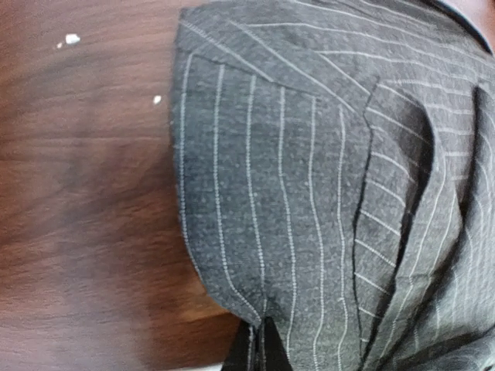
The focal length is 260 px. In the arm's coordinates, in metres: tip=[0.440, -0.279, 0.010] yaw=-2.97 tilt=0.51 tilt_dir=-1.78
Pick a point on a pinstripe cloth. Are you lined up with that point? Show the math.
Pinstripe cloth: pixel (334, 127)
Spot straight below the gripper: (256, 327)
Gap right in the image ≈ 0.031 m
Gap up in the image ≈ 0.080 m
Image right, in the arm's axes = (cos(yaw), sin(yaw)) = (cos(-2.97), sin(-2.97)) = (-0.985, -0.171)
Image up, in the arm's axes = (-sin(yaw), cos(yaw)) = (0.171, -0.985)
Move = gap right × image right + gap up × image up = 0.031 × (-0.985, -0.171) + 0.080 × (0.171, -0.985) = (-0.017, -0.084) m
New position = tip + move = (0.440, -0.279) + (-0.017, -0.084) = (0.423, -0.363) m
Distance to move = √((-0.017)² + (-0.084)²) = 0.086 m
Lined up (within 0.02 m)? 0.086 ≥ 0.02, so no
